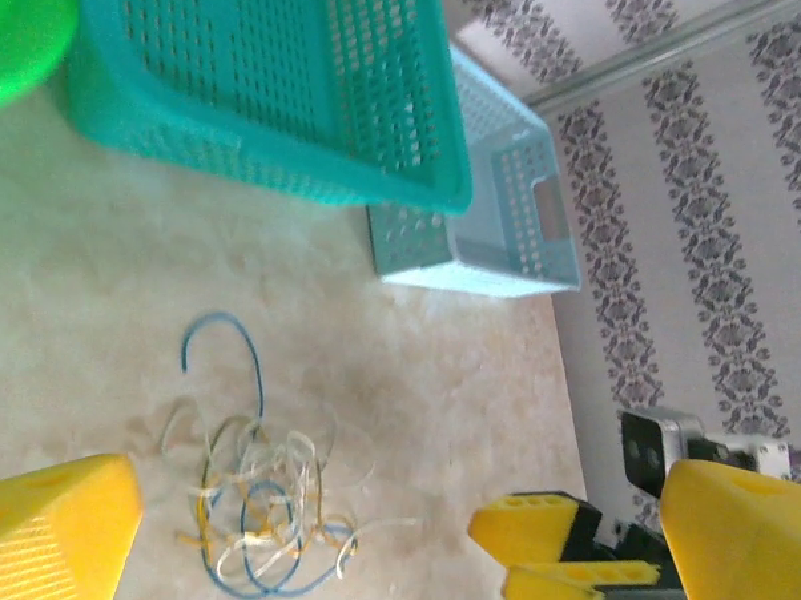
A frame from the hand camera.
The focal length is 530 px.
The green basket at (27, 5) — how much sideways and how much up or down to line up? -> 120 mm to the left, 82 mm up
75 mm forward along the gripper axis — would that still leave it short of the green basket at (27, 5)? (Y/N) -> Y
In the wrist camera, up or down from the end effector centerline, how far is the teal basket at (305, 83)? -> 40 mm up
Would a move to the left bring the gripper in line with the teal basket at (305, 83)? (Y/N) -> Y
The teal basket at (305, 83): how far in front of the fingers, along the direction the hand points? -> ~374 mm
